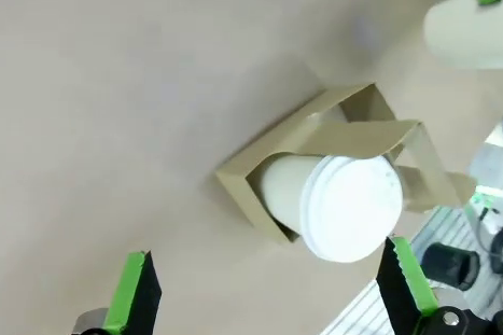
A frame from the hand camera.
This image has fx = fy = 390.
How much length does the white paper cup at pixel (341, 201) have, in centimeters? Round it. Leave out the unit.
11

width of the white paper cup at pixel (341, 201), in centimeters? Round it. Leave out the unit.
8

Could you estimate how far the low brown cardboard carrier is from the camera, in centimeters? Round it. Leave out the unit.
28

